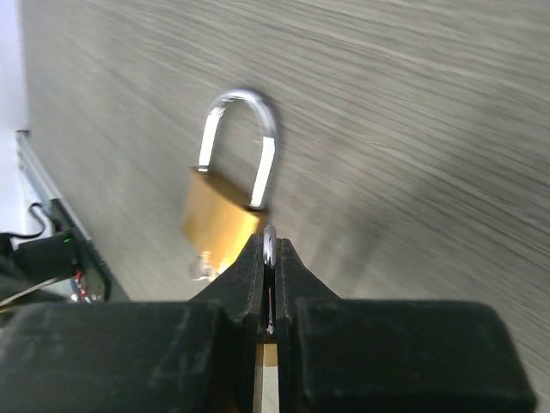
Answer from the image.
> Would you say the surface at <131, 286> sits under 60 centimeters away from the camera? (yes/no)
yes
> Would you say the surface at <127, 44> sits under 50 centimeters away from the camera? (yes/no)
yes
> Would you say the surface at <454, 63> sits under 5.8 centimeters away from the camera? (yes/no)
no
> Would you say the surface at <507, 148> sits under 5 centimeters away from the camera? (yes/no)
no
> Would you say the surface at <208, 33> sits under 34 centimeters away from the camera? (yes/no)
yes
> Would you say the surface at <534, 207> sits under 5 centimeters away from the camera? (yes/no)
no
